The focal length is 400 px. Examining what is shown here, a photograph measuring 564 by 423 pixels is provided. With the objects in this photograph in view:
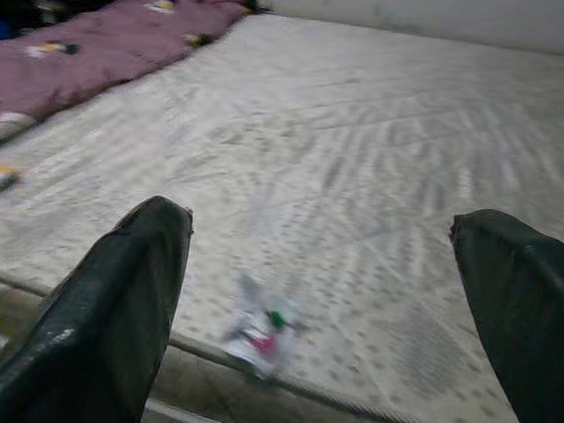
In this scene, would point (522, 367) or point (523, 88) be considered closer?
point (522, 367)

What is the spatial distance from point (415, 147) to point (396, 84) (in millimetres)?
315

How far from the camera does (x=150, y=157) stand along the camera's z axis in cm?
64.4

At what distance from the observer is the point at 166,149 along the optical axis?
0.665m

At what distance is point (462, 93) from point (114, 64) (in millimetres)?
798

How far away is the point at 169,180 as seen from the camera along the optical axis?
0.596 m

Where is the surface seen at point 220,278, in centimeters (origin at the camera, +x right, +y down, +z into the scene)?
(-6.7, 7.3, 44.7)

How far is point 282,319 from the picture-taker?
401 millimetres

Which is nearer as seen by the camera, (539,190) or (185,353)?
(185,353)

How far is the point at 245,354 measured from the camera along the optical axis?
1.183 ft

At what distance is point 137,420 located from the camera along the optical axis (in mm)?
75

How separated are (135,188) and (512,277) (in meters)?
0.563

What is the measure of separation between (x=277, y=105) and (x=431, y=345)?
1.892ft

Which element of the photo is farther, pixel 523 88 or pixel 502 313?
pixel 523 88

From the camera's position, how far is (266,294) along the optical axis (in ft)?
1.399

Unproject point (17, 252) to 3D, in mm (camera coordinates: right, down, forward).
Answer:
(-303, 47, 473)

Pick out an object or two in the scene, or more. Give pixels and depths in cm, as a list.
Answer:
- wrapper (257,331): 38.5 cm

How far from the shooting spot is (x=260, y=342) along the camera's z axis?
37.4 centimetres
